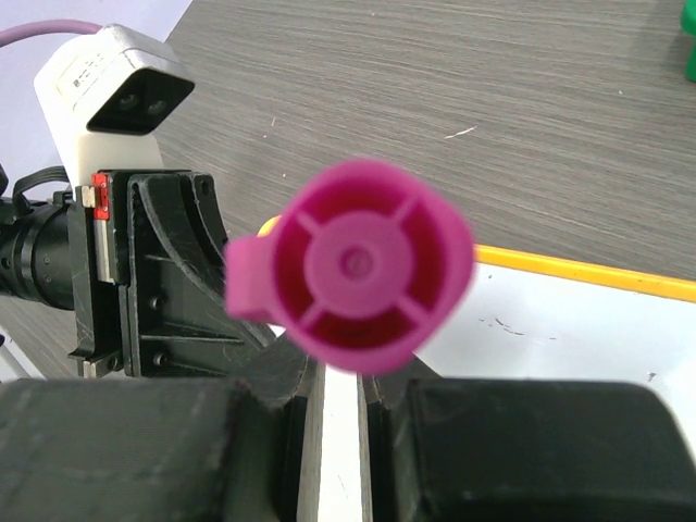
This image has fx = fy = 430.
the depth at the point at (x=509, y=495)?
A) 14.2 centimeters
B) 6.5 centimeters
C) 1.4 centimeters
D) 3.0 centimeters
D

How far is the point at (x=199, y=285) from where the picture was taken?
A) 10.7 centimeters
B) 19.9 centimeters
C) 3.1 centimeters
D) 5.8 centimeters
B

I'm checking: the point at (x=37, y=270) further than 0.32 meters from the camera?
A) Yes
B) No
B

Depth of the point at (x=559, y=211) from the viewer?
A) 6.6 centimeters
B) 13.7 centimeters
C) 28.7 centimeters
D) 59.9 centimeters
C

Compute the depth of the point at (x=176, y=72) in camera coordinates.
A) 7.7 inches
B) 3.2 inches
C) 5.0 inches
A

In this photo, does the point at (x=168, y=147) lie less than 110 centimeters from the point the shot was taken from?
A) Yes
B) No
A

